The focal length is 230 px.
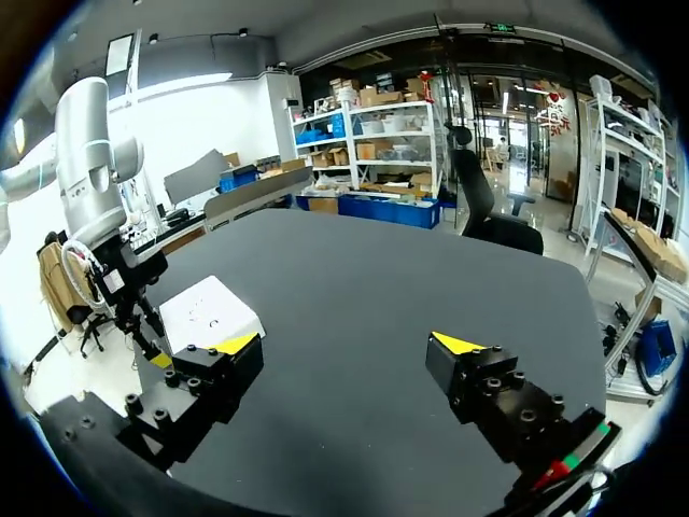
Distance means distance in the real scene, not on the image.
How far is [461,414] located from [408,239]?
0.482m

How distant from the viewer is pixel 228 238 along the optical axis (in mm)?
707

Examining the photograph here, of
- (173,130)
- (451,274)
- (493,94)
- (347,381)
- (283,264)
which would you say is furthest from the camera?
(493,94)

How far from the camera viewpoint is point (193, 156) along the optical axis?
2.546 m

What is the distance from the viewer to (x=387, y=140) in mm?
2773

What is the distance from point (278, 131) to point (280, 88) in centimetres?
87.3

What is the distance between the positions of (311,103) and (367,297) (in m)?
4.480

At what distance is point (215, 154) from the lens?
2696 millimetres

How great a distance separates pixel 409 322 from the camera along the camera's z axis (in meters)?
0.298

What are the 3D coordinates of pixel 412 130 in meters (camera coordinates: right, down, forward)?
(0.777, -1.512, 2.295)

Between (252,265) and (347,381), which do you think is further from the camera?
(252,265)

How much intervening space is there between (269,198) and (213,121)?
199.1cm

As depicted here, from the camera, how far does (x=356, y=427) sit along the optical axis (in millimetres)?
179

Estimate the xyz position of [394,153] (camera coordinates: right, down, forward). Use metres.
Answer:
(0.594, -1.319, 2.581)

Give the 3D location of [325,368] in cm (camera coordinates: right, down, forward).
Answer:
(-2.6, 13.2, 24.9)

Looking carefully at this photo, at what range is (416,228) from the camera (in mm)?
578

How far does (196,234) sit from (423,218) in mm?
2096

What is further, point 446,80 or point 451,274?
point 446,80

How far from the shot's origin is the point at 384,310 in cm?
32.6

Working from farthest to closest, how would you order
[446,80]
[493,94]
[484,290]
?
[493,94], [446,80], [484,290]

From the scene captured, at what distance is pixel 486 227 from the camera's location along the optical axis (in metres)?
1.190

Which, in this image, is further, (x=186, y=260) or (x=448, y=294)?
(x=186, y=260)

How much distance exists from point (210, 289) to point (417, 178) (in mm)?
2698
